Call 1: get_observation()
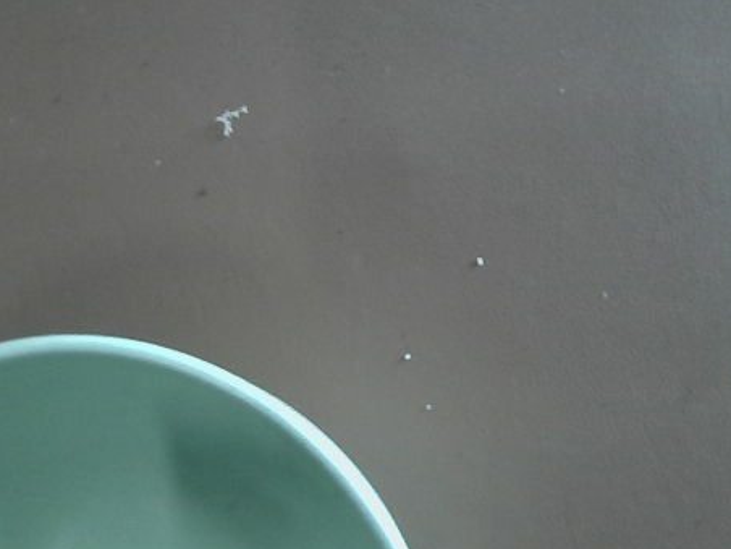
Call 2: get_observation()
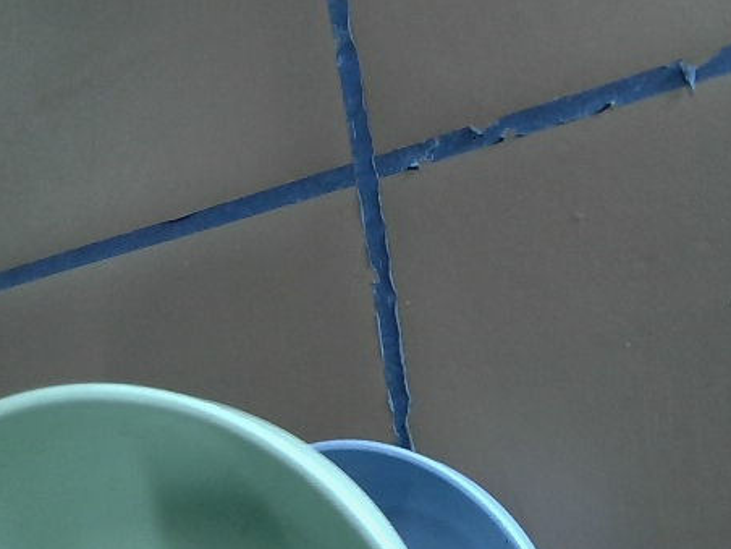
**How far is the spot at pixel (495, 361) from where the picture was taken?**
11.5 inches

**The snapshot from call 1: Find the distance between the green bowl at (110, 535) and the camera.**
7.3 inches

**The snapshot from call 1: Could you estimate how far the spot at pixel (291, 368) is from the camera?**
7.5 inches

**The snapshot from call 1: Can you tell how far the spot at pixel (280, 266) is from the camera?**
7.6 inches

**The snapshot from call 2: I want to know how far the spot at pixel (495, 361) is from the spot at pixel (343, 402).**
2.7 inches

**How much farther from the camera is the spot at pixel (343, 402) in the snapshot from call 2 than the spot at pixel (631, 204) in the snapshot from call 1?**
5.5 inches

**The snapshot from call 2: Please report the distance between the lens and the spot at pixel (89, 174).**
15.6 inches

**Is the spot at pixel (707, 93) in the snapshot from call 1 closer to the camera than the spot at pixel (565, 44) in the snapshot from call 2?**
yes

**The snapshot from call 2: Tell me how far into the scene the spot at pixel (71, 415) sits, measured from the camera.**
7.1 inches

